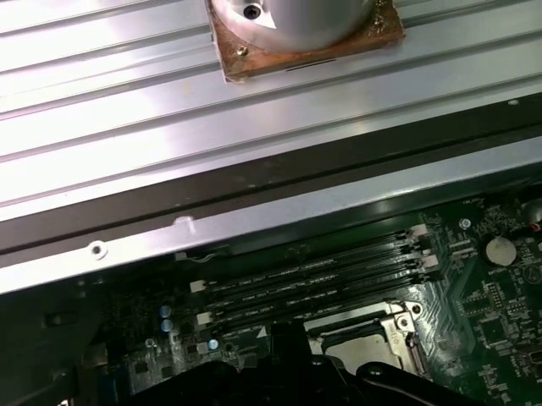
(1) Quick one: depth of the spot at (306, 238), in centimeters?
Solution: approximately 23.2 cm
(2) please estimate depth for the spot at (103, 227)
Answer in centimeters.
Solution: approximately 8.7 cm
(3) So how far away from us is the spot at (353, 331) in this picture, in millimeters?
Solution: approximately 215 mm
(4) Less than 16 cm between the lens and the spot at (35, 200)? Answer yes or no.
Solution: no
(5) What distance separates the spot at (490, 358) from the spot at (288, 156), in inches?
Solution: approximately 8.6 in
